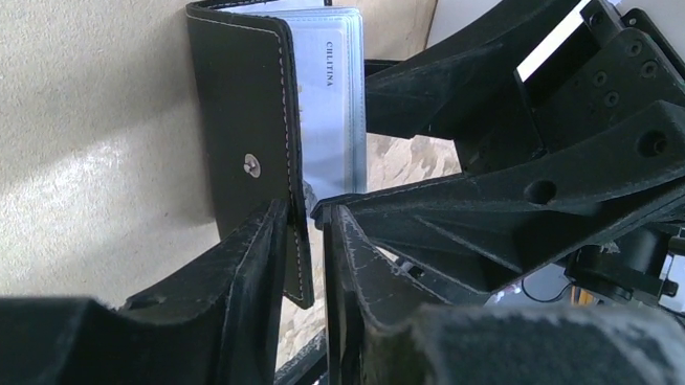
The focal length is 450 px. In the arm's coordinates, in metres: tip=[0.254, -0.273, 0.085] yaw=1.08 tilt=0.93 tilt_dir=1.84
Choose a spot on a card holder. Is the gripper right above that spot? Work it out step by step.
Card holder: at (239, 42)
Where the gripper would land: (244, 183)
Gap right in the picture ≈ -0.004 m
Gap up in the picture ≈ 0.054 m
Picture right, in the arm's axes = (cos(yaw), sin(yaw)) = (cos(1.08), sin(1.08)) = (0.471, 0.882)
Picture up, in the arm's axes = (-sin(yaw), cos(yaw)) = (-0.882, 0.471)
Move = gap right * picture right + gap up * picture up = -0.004 * (0.471, 0.882) + 0.054 * (-0.882, 0.471) = (-0.050, 0.022) m
New position = tip + move = (0.254, -0.273) + (-0.050, 0.022) = (0.204, -0.251) m
Distance to move = sqrt((-0.050)^2 + 0.022^2) = 0.055 m
Lined up (within 0.02 m)? 0.055 >= 0.02, so no
